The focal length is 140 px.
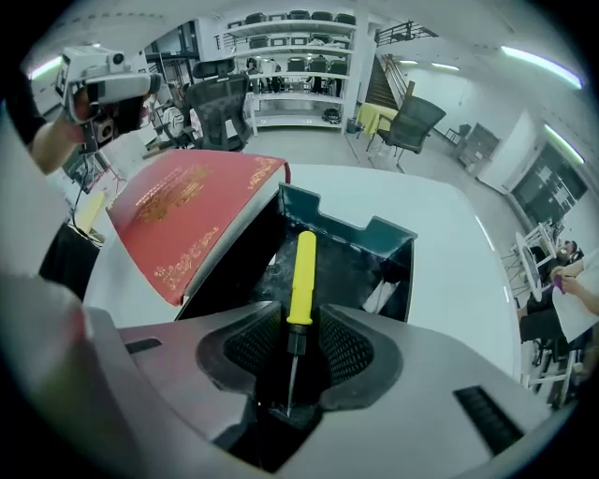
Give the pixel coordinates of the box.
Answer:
(348, 234)

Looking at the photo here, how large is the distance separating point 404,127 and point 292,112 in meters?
2.412

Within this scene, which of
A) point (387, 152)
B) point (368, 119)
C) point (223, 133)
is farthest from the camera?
point (387, 152)

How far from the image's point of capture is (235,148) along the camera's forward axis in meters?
1.203

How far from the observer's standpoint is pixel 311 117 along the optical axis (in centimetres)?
229.5

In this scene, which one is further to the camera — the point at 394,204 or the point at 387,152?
the point at 387,152

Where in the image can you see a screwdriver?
[302, 276]

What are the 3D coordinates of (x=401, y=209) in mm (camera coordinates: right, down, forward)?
(163, -42, 202)

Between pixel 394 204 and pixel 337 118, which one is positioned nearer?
pixel 394 204

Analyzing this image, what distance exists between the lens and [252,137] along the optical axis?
2114 mm

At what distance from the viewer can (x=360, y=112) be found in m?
1.834

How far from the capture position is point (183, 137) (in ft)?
4.969

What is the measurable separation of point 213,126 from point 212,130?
0.036m

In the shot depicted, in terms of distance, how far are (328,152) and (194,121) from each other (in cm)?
184.7

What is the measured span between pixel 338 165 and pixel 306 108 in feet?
6.679

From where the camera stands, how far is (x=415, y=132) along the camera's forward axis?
1093 millimetres

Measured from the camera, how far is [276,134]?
215.4cm

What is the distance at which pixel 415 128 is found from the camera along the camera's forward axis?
1056mm

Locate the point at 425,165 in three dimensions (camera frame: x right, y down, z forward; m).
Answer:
(2.322, -1.306, 1.979)
